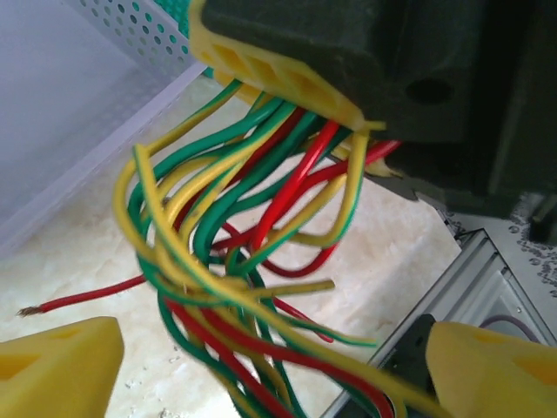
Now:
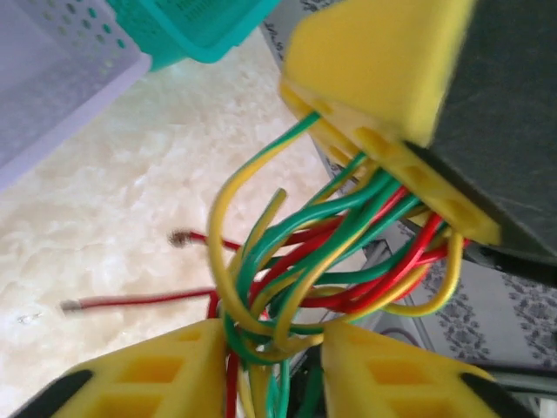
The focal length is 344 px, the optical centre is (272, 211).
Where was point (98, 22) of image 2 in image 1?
[166, 35]
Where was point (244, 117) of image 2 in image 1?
hidden
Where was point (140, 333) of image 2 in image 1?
hidden
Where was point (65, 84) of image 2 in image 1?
[146, 95]
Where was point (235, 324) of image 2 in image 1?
moved
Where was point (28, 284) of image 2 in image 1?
[120, 262]
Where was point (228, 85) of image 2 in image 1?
hidden
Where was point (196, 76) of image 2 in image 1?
hidden
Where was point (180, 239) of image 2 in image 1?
hidden
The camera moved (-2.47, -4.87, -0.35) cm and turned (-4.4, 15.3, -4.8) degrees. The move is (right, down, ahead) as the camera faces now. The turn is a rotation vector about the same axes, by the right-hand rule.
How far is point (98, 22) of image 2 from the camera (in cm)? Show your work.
In image 1: (166, 35)
Lens distortion: small
With the camera's turn undone = (166, 35) rotated by (4.4, -15.3, 4.8) degrees = (65, -40)
Parallax in y = -40 - 22 = -62 px
Pixels from centre = -40 - 211 = -251 px
Depth = (focal length × move down - pixels from centre × move ahead) / parallax = (344 × (-4.87) - (-251) × (-0.35)) / (-62) = (-1675.28 - 87.85) / (-62) = -1763.13 / (-62) = 28.4 cm
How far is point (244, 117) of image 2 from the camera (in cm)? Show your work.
In image 1: hidden, so can't triangulate
Depth ≈ 46.5 cm
